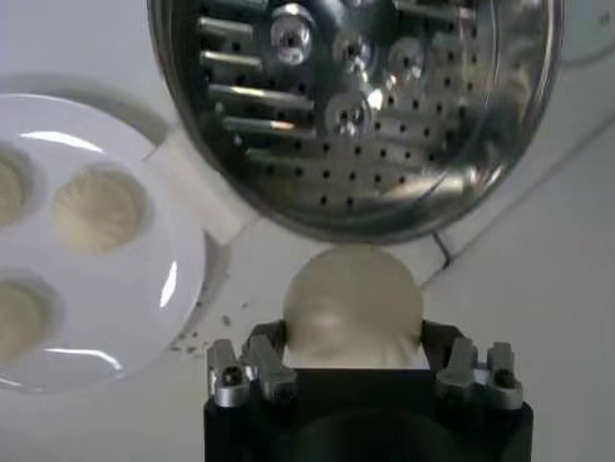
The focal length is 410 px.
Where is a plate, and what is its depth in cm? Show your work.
Pixel: (122, 293)
Endpoints: (66, 101), (66, 389)
Span in the image = 389 - 101 = 288 px
Physical span: about 31.7 cm
Depth = focal length * physical span / span in the image = 410 * 31.7 / 288 = 45.1 cm
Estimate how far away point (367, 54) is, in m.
0.35
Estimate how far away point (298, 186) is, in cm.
35.7
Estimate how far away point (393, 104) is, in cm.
36.1
